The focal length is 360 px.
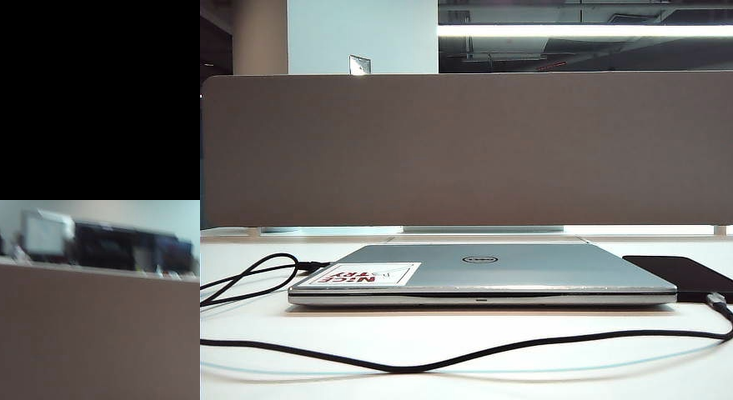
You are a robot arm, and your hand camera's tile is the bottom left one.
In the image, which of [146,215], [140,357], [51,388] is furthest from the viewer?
[146,215]

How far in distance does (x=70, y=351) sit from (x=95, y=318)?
2.78 inches

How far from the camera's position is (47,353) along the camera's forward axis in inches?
24.70

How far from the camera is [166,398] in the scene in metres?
0.751

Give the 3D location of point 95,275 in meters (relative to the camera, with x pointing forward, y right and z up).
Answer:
(0.633, -0.008, 0.042)

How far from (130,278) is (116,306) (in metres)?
0.057

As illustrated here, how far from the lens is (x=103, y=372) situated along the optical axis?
677 mm

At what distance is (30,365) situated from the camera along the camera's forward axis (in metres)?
0.620

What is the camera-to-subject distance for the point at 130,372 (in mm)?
701

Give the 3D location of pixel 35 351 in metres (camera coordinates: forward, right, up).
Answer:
(0.619, -0.103, -0.084)

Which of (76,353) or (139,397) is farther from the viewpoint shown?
(139,397)

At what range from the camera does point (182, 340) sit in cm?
73.6

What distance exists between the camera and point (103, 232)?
2747 millimetres

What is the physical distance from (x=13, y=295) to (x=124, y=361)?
235 mm

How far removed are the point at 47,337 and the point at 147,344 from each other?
19.5cm

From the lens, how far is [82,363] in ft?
2.151

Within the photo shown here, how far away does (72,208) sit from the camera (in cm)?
475.3

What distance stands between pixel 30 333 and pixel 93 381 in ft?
0.489

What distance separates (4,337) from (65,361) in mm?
108

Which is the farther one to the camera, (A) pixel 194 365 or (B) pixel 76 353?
(A) pixel 194 365

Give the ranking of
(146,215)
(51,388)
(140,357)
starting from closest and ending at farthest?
(51,388) → (140,357) → (146,215)

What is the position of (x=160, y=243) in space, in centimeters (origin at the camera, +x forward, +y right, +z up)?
(354.9, 58.2, 55.8)

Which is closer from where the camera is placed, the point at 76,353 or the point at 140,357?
the point at 76,353
